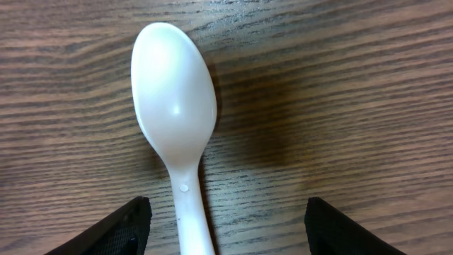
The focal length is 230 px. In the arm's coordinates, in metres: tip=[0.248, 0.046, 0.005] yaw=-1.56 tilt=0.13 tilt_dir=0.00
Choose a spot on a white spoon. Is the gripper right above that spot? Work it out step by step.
White spoon: at (175, 105)
Spot straight below the gripper: (224, 189)
Gap right in the image ≈ -0.019 m
Gap up in the image ≈ 0.043 m
Image right, in the arm's axes = (cos(yaw), sin(yaw)) = (cos(-1.56), sin(-1.56)) = (0.011, -1.000)
Image up, in the arm's axes = (-sin(yaw), cos(yaw)) = (1.000, 0.011)
Move = gap right × image right + gap up × image up = -0.019 × (0.011, -1.000) + 0.043 × (1.000, 0.011) = (0.043, 0.019) m
Goal = tip + move = (0.248, 0.046) + (0.043, 0.019) = (0.291, 0.065) m
Distance to move = √(0.043² + 0.019²) = 0.047 m
Lined up (within 0.02 m)? 0.047 ≥ 0.02, so no
